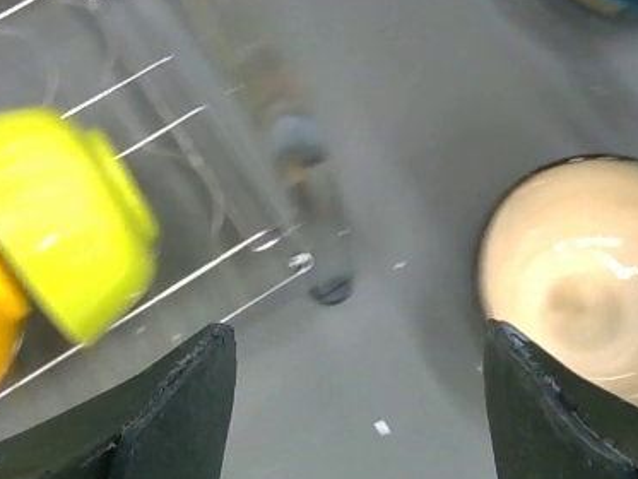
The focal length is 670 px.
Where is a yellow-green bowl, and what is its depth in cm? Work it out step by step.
Position in the image: (60, 204)
Endpoints: (1, 113), (128, 308)
Apparent size = sqrt((128 - 1)**2 + (308 - 113)**2) = 233 px
Real size ~ 9.6 cm
Depth = focal length * real size / apparent size = 670 * 9.6 / 233 = 27.6 cm
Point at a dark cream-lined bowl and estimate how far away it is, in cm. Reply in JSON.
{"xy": [608, 260], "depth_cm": 35.9}
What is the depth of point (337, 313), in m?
0.370
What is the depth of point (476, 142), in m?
0.403
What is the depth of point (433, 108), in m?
0.412
